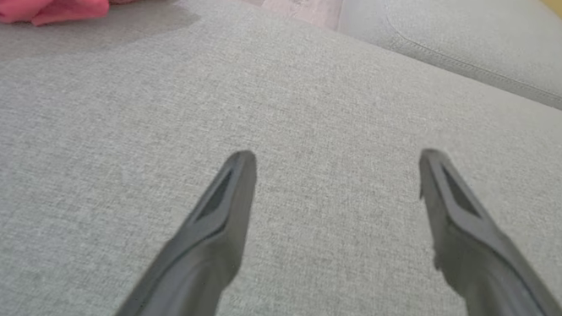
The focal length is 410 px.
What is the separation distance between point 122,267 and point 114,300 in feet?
0.045

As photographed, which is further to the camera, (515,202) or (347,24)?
(347,24)

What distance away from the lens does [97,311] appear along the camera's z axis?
16.2 cm

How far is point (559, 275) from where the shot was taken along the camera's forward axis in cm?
21.7

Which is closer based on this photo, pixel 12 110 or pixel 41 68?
pixel 12 110

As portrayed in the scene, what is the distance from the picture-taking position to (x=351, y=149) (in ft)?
0.835

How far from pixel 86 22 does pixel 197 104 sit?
0.378ft

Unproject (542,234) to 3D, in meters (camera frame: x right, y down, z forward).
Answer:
(0.161, 0.048, 0.237)

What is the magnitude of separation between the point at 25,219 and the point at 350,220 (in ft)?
0.466

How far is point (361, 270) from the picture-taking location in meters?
0.193

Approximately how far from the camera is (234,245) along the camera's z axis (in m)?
0.086

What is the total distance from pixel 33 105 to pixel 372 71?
249 mm

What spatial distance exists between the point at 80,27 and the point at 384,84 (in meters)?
0.230

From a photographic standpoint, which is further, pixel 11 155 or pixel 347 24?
pixel 347 24

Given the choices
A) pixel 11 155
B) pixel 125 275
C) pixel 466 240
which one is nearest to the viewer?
pixel 466 240

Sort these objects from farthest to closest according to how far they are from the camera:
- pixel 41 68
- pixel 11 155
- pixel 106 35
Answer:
pixel 106 35 → pixel 41 68 → pixel 11 155

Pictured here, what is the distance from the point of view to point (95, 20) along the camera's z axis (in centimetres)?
30.4

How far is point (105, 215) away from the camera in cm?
18.9

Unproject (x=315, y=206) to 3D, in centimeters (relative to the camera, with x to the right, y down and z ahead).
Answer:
(1.9, 2.5, 21.5)

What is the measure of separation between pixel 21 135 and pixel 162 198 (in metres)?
0.075

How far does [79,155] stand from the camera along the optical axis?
208 mm

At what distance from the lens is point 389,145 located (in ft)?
0.878

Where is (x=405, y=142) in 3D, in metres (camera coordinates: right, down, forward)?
(0.085, -0.011, 0.275)
